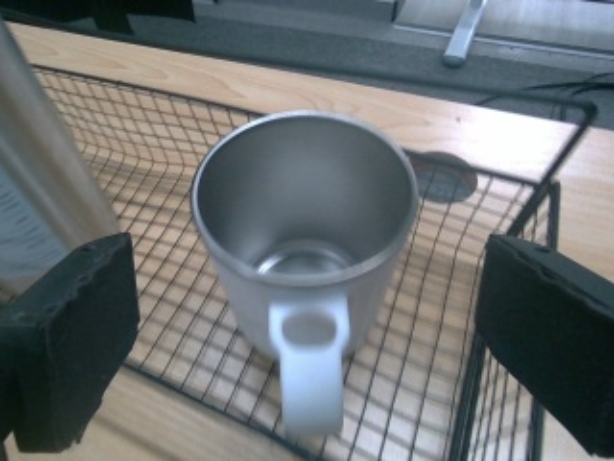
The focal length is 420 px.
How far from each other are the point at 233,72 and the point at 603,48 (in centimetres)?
159.2

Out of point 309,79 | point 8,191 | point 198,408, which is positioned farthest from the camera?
point 309,79

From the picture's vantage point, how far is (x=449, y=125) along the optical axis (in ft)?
1.096

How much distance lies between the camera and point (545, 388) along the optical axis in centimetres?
7.9

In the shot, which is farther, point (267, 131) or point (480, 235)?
point (480, 235)

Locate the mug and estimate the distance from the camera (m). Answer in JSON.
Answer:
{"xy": [306, 202], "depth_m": 0.232}

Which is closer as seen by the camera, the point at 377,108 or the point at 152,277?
the point at 152,277

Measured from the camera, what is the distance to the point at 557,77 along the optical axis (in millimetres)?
1413

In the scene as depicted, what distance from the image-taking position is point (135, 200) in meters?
0.294

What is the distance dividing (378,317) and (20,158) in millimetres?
200

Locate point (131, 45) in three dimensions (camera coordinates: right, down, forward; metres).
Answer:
(-0.187, -0.198, 0.428)

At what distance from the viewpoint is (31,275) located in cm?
22.3

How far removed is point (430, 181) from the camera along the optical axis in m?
0.297

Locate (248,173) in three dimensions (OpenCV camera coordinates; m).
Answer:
(-0.029, -0.028, 0.203)

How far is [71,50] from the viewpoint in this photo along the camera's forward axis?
1.381 feet

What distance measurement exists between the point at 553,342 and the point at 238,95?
33.5 cm

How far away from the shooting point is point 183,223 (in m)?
0.280

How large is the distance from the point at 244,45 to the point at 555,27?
44.41 inches
